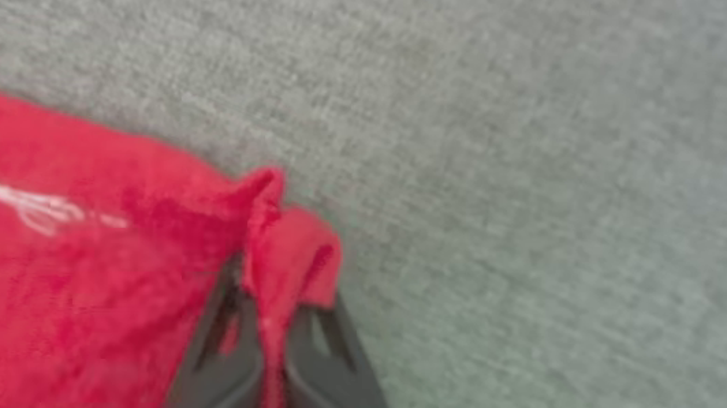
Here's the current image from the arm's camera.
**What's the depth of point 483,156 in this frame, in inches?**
4.3 in

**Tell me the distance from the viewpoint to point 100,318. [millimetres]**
94 mm

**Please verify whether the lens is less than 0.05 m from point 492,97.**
No

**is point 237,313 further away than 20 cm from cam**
No

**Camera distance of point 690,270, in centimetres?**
11.4 cm

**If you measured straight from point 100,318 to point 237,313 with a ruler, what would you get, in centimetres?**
2.3 cm

